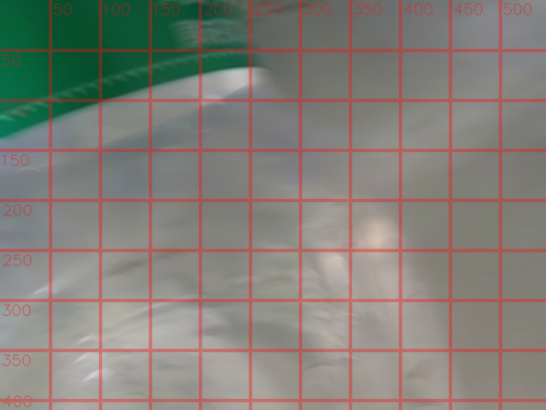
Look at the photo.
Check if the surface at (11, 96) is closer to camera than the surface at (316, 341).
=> yes
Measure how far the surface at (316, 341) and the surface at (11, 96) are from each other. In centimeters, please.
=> Measured point to point, the surface at (316, 341) and the surface at (11, 96) are 6.7 cm apart.
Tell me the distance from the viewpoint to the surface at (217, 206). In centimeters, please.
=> In this image, the depth of the surface at (217, 206) is roughly 9.9 cm.
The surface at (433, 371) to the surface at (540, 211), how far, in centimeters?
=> Measured in 3D, the distance from the surface at (433, 371) to the surface at (540, 211) is 3.7 cm.
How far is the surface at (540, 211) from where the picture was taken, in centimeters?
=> The surface at (540, 211) has a depth from the camera of 11.0 cm.
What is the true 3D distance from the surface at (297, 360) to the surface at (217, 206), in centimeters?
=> A string stretched from the surface at (297, 360) to the surface at (217, 206) would measure 3.6 cm.
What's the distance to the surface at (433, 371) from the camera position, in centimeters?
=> The estimated depth of the surface at (433, 371) from the camera is 11.6 cm.
